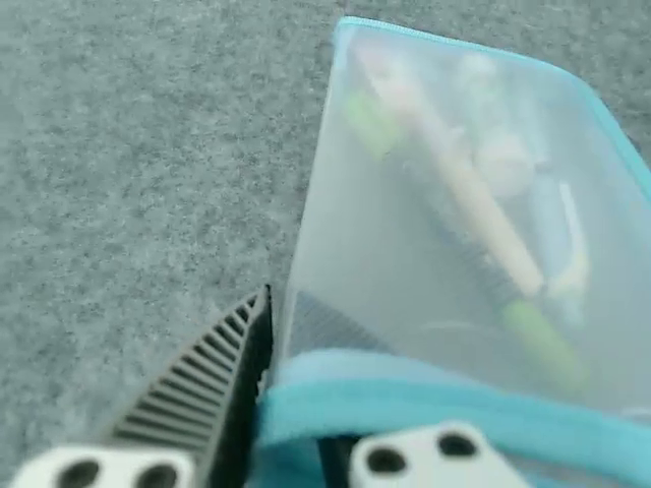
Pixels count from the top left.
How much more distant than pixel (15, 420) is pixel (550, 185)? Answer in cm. Around 4.0 cm
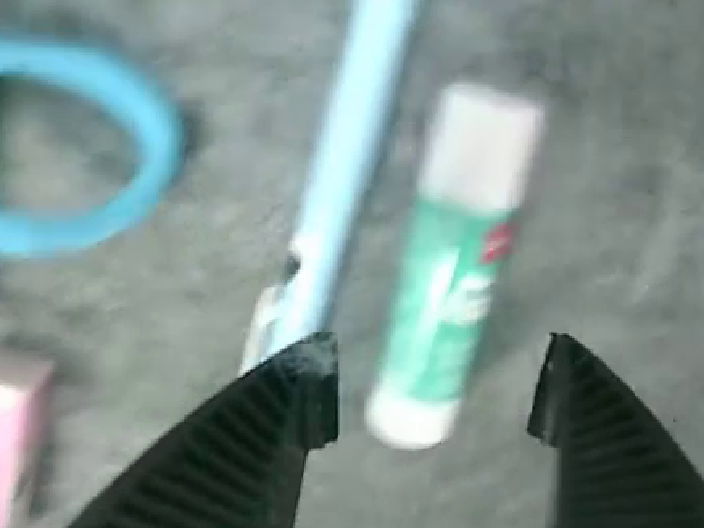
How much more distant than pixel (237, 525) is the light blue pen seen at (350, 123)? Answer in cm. Around 6.1 cm
